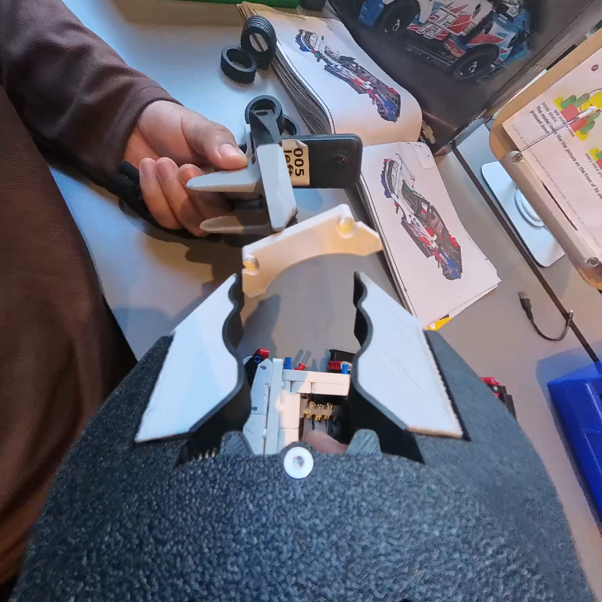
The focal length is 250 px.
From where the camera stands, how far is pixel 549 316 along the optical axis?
424 millimetres

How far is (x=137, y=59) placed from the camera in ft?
0.90

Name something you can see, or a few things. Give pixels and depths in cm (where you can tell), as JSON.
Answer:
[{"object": "grey table", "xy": [162, 277], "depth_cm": 22.0}, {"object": "sheet", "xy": [554, 145], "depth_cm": 36.8}, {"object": "cable", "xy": [527, 305]}, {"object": "blue bin", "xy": [579, 424], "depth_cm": 32.9}]

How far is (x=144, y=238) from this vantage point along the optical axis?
0.22m

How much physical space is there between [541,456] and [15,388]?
516 millimetres

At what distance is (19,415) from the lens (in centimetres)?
12.5

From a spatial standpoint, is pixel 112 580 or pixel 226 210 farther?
pixel 226 210

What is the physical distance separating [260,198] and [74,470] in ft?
0.61

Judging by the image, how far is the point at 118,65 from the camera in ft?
0.62

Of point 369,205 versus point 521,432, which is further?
point 369,205

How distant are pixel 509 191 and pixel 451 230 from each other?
0.23 m

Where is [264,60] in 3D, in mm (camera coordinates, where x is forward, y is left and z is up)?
(335, 48, 318)

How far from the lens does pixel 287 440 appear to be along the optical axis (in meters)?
0.17

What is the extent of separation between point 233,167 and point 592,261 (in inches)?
20.75

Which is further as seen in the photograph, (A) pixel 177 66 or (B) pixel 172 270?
(A) pixel 177 66

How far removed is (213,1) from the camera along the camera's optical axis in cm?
34.3

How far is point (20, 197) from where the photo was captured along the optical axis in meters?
0.15

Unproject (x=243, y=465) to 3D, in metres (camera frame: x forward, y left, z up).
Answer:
(0.051, 0.012, -0.033)
